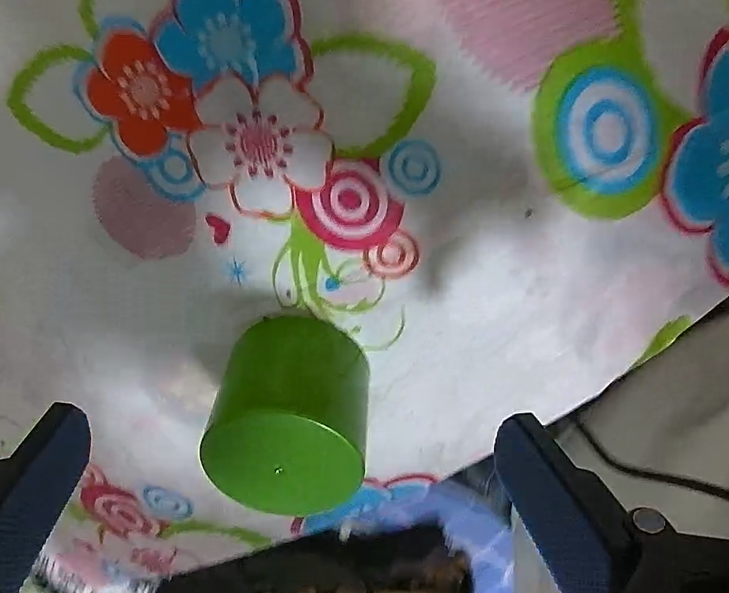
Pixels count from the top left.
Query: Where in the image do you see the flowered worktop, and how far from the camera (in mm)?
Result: (522, 272), 155 millimetres
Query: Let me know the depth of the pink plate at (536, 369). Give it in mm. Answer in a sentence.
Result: I can't find the pink plate in this picture.
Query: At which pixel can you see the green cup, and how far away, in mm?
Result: (286, 419), 125 millimetres
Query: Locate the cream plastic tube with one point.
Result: I'd need a view that shows the cream plastic tube, and this one doesn't.
